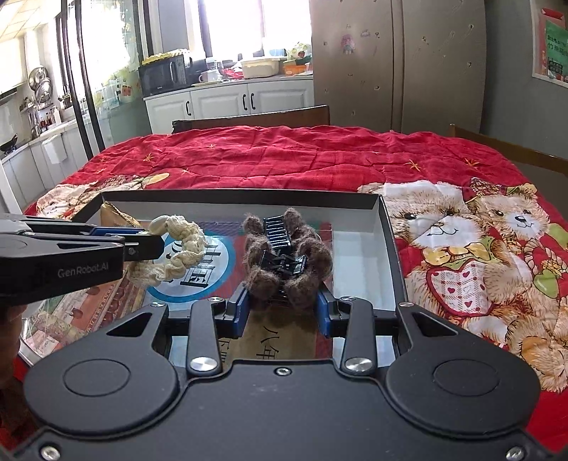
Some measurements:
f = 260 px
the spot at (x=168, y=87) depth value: 169.9 cm
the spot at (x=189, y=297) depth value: 18.5 cm
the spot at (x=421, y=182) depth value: 29.5 cm
